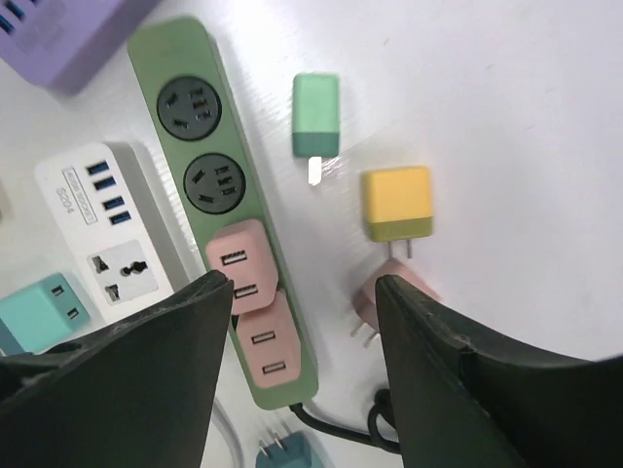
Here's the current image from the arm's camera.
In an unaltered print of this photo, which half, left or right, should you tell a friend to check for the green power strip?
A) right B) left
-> B
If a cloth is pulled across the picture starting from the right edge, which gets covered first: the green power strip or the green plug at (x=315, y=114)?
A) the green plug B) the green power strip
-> A
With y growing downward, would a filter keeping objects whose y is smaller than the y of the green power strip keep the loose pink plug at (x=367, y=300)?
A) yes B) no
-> B
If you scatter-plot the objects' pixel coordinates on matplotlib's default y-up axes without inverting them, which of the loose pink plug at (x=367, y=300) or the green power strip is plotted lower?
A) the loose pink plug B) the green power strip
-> B
